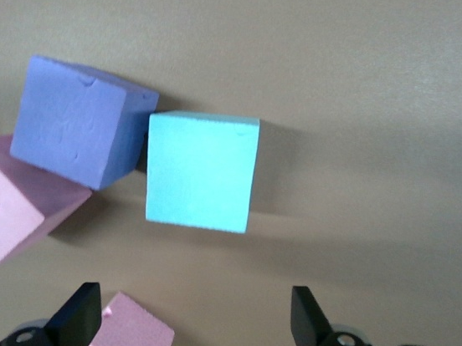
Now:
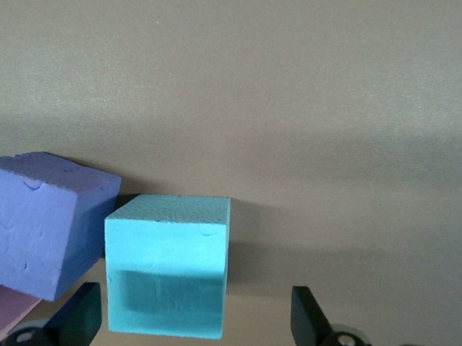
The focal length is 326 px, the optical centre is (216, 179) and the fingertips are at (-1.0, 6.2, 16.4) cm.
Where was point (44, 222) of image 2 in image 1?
[95, 116]
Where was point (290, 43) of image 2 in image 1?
out of view
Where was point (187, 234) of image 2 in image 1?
[223, 133]
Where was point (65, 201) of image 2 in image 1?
[115, 97]
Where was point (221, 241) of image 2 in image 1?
[253, 142]
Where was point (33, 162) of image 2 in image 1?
[85, 68]
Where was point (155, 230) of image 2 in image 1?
[194, 128]
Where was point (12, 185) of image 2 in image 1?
[69, 81]
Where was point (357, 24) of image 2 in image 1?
out of view
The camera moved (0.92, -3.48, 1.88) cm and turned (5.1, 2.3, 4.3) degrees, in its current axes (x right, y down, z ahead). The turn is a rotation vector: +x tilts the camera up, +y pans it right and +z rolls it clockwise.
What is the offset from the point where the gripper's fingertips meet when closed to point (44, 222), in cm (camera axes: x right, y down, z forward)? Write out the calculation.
In image 1: (95, 116)
Lens distortion: small
With the camera's turn undone = (95, 116) rotated by (-5.1, -2.3, -4.3) degrees = (78, 155)
Disparity in y = 155 - 222 = -67 px
Pixels from centre = 155 - 179 = -24 px
Depth = (focal length * move down - pixels from centre * move ahead) / disparity = (326 * (-3.48) - (-24) * 1.88) / (-67) = (-1134.48 - (-45.12)) / (-67) = -1089.36 / (-67) = 16.3 cm
Right of the camera = (x - centre x) * depth / focal length = (44 - 216) * 16.3 / 326 = -8.6 cm
Down from the camera = (y - centre y) * depth / focal length = (222 - 179) * 16.3 / 326 = 2.1 cm
Offset = (right, down, depth) - fingertips = (-8.6, 2.1, 16.3) - (-1.0, 6.2, 16.4) = (-7.6, -4.1, -0.1) cm
If I closed now, would that point be between the fingertips? no
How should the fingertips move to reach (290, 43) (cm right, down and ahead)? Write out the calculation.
In image 1: out of view, so can't triangulate
Depth by eye ~ 19.0 cm
Right of the camera ~ 4.3 cm
Down from the camera ~ -8.1 cm
Offset = (right, down, depth) - fingertips = (4.3, -8.1, 19.0) - (-1.0, 6.2, 16.4) = (5.3, -14.3, 2.6) cm
If I closed now, would that point be between the fingertips? no
